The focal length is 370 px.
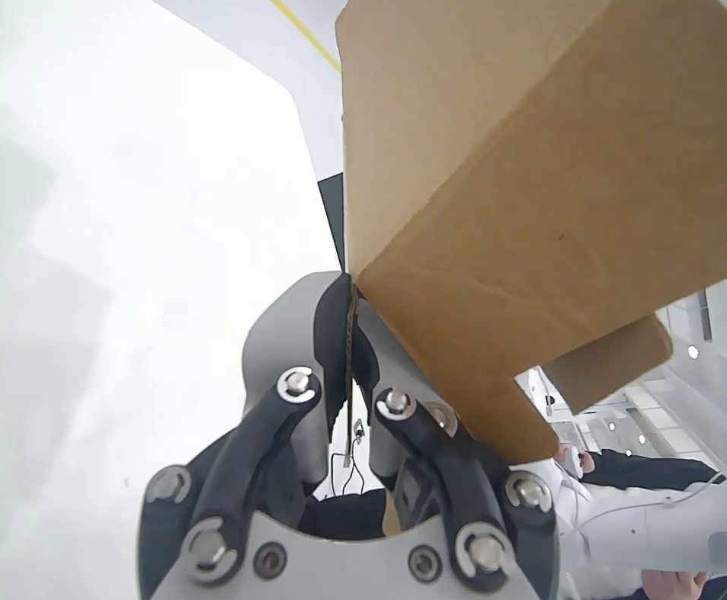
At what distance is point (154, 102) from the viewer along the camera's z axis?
36.2 centimetres

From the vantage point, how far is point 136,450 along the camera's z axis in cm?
26.9

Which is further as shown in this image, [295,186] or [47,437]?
[295,186]

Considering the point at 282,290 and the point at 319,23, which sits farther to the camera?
the point at 319,23

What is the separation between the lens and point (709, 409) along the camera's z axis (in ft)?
14.788

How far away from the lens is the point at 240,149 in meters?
0.489

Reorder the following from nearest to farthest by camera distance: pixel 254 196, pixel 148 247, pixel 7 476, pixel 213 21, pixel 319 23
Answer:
pixel 7 476 < pixel 148 247 < pixel 254 196 < pixel 213 21 < pixel 319 23

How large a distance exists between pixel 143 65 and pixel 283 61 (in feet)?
7.572

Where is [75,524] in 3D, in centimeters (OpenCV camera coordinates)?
(-19.0, 14.9, 21.8)

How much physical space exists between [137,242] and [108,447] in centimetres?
17.1

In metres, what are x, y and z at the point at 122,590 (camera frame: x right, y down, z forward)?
(-0.171, 0.207, 0.233)

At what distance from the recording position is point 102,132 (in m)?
0.301

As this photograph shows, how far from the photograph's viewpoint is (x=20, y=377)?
0.211m

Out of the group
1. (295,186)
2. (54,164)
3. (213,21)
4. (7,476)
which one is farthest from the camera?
(213,21)

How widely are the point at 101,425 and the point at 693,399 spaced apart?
21.429ft

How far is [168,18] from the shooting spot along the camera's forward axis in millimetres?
403

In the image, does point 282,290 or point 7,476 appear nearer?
point 7,476

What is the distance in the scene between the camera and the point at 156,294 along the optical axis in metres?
0.319

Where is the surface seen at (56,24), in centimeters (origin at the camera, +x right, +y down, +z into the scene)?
(-25.7, -23.2, 27.5)

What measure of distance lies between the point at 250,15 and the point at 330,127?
95.3 centimetres

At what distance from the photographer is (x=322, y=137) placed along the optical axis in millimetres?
2626

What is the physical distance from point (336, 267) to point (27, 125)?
0.497 m

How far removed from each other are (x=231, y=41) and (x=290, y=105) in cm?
150.3
